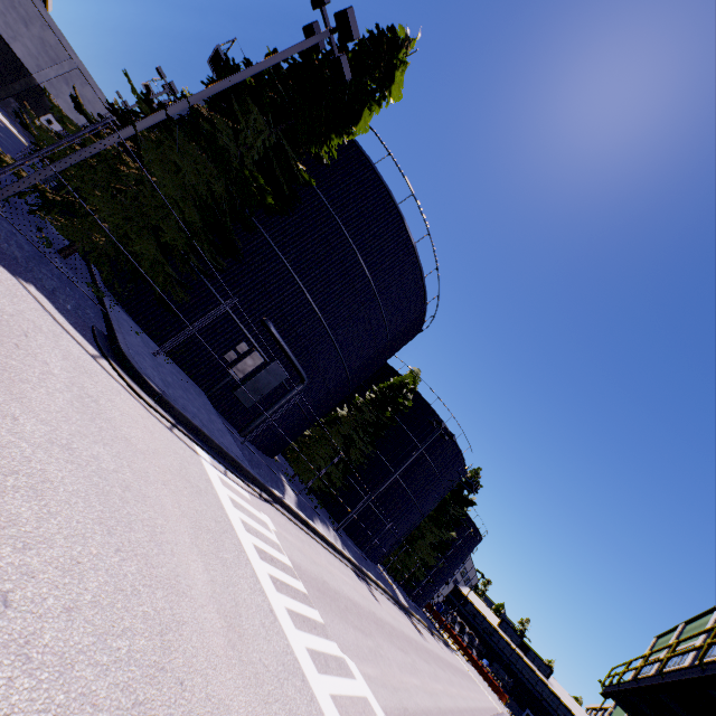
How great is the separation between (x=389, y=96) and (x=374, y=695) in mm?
17849

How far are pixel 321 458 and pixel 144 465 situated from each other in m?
16.8

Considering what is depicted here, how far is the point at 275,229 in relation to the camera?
1509 centimetres

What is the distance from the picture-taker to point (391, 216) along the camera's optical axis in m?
17.1

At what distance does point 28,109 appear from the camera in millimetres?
8016

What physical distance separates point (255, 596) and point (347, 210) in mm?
14881

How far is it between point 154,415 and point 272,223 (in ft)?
33.4

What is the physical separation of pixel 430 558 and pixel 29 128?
1791 inches

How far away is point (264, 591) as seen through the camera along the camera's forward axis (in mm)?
5836

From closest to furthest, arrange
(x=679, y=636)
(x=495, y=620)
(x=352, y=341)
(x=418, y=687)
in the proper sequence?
(x=418, y=687) < (x=352, y=341) < (x=679, y=636) < (x=495, y=620)

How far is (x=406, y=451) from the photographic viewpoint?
99.5ft

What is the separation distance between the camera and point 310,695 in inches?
183

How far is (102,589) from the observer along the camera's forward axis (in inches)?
115

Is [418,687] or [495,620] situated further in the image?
[495,620]

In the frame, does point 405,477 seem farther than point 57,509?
Yes

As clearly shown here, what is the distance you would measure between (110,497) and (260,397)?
473 inches

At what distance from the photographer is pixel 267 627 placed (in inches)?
197

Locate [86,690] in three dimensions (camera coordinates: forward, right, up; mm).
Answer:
(2217, -1680, -2061)

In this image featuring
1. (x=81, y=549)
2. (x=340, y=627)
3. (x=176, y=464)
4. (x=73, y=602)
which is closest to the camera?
(x=73, y=602)

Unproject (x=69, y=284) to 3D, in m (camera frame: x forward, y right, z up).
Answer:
(8.80, -7.08, 1.80)

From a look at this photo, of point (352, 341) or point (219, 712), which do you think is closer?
point (219, 712)

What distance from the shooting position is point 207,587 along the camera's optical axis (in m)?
4.36

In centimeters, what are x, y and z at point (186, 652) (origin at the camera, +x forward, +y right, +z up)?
(322, -155, -265)
